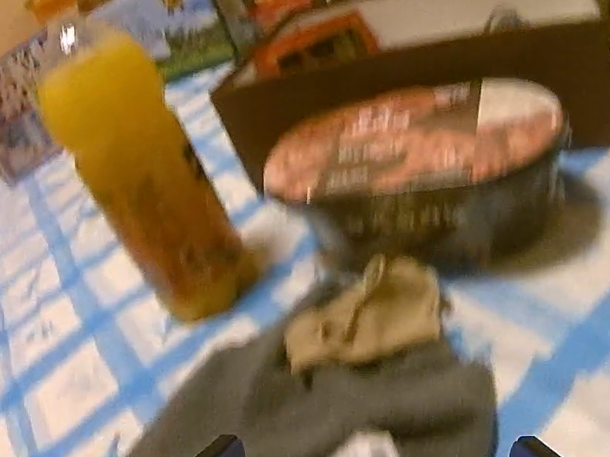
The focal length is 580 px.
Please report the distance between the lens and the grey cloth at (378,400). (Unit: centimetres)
30.6 centimetres.

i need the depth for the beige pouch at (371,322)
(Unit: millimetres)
342 millimetres.

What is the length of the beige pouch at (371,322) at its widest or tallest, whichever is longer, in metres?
0.102 metres.

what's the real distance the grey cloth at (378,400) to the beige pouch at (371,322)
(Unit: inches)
2.2 inches.

